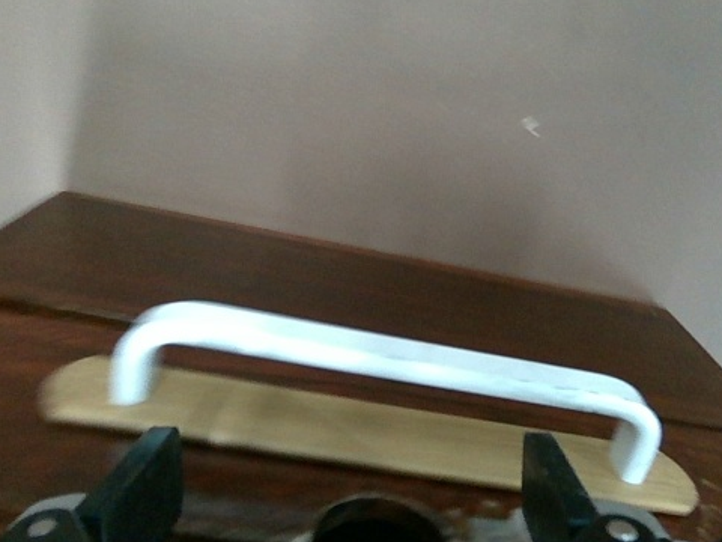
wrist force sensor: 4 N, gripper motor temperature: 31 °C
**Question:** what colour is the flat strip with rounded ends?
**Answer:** it's a light tan, like pale wood.

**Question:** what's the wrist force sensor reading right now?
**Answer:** the wrist force sensor reads 4 N.

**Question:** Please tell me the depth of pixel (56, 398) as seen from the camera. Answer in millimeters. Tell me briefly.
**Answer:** Roughly 173 mm.

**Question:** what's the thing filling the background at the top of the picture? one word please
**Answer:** wall

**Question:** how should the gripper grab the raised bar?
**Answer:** close the jaws around the middle of its long straight section, keeping clear of the bent ends.

